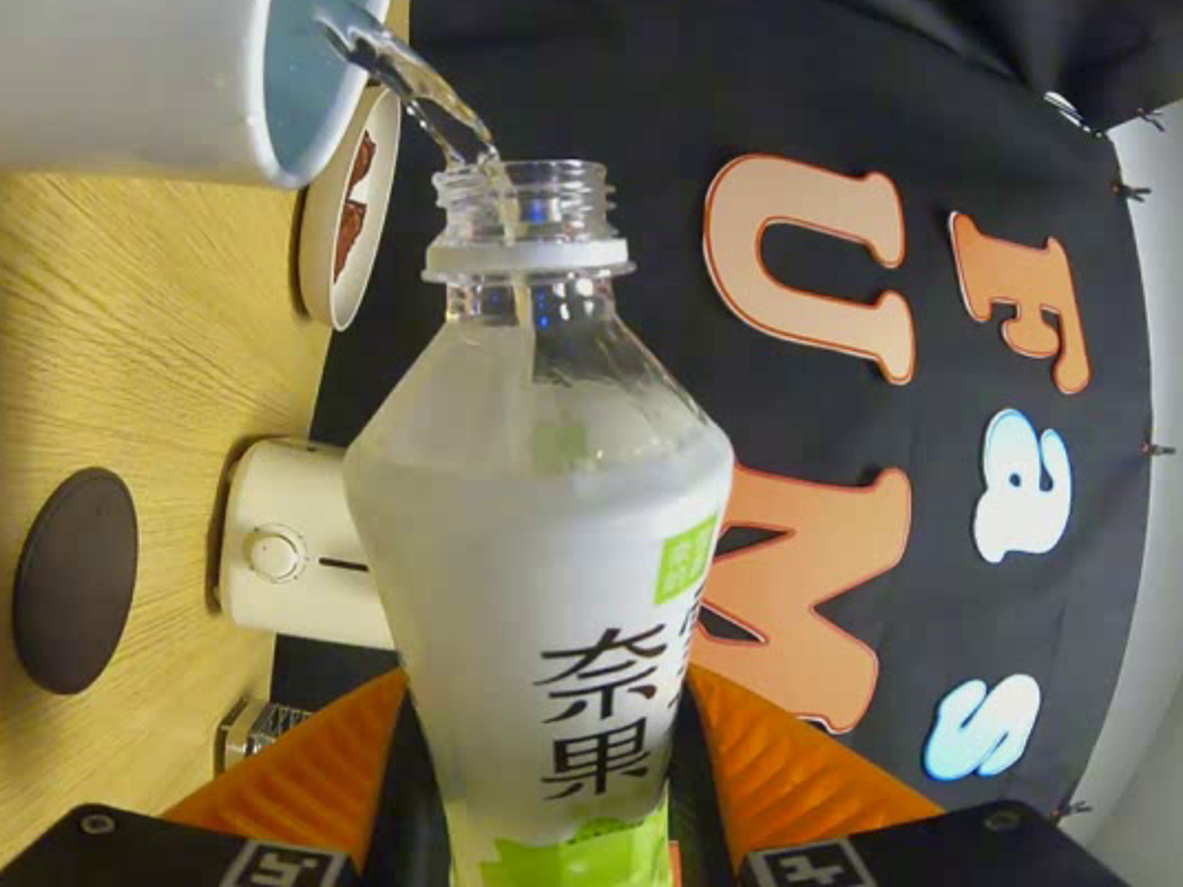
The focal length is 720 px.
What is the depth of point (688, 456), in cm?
8.8
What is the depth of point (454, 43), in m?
0.680
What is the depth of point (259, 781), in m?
0.088
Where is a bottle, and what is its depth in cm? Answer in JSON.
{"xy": [542, 463], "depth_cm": 8.3}
